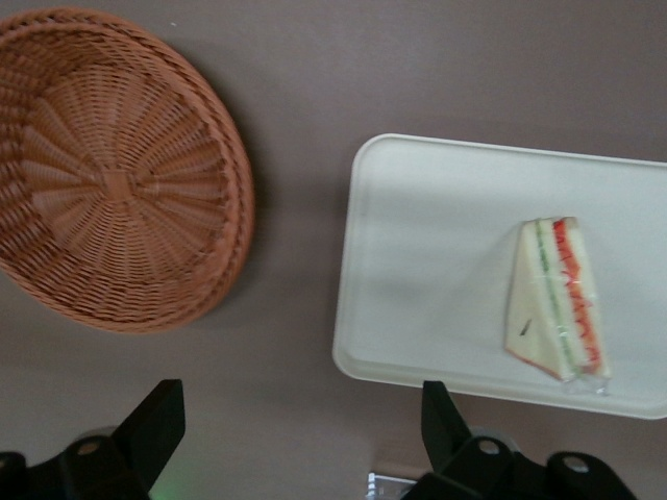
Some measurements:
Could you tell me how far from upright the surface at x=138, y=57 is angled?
27°.

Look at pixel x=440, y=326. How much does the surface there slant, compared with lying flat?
0°.

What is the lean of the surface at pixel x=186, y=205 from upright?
89°.

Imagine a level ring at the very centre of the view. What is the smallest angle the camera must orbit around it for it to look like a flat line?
70°.

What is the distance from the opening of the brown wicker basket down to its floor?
5 centimetres.

